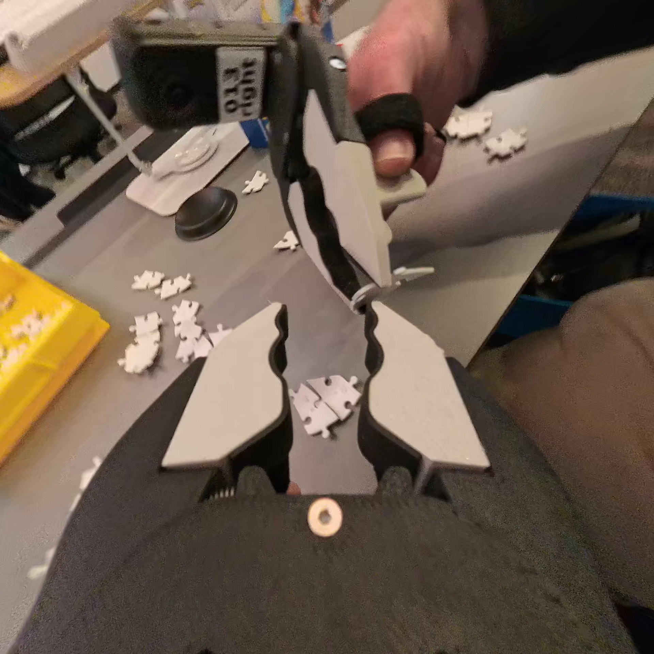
The actual distance between the spot at pixel (62, 339) and the spot at pixel (611, 588) is close to 0.406 m.
The actual distance between the spot at pixel (219, 211) and the spot at pixel (505, 83) is close to 0.292 m.
The actual distance between the spot at pixel (9, 210) and the spot at pixel (408, 402) is close to 2.469 m.
From where the picture was taken, the spot at pixel (408, 402) is about 0.076 m away.
For the spot at pixel (611, 588) versus the spot at pixel (62, 339), the deeper object is the spot at pixel (62, 339).
